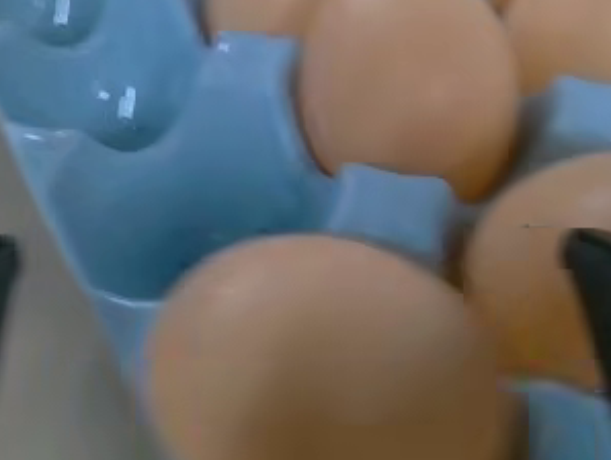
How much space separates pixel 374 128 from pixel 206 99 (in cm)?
3.2

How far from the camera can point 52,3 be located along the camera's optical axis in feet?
0.64

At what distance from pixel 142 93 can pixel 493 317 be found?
97 mm

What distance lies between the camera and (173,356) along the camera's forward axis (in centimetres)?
10.6

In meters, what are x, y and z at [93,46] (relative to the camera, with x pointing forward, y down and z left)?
(0.176, -0.041, 0.047)

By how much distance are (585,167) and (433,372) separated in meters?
0.05

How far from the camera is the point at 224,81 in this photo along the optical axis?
0.491ft

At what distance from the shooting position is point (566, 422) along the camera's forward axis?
105 millimetres

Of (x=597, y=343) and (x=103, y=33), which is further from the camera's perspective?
(x=103, y=33)

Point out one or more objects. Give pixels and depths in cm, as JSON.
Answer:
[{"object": "egg", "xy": [331, 393], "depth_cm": 10.0}]

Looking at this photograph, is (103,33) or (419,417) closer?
(419,417)

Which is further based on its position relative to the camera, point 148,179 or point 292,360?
point 148,179

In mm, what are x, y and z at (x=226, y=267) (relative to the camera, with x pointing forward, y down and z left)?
(112, 5, 11)

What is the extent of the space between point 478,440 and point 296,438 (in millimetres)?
22

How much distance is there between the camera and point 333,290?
0.11m

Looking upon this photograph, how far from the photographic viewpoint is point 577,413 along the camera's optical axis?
0.10 meters

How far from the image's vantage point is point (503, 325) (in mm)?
118

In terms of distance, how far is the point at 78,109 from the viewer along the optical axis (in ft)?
0.57
